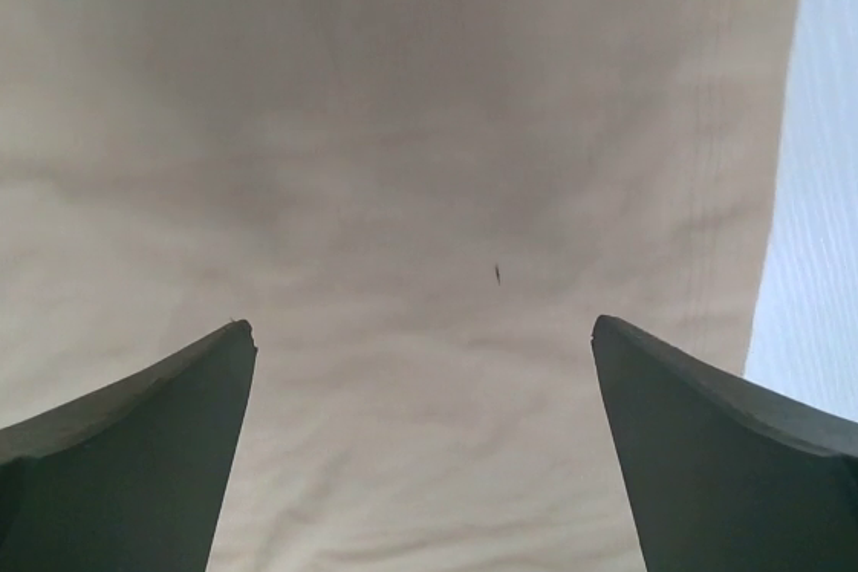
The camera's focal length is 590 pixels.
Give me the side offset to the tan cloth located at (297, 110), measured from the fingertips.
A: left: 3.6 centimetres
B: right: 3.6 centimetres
A: left: 3.6 centimetres
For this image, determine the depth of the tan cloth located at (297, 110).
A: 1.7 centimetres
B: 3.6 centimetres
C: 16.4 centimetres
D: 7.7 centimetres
C: 16.4 centimetres
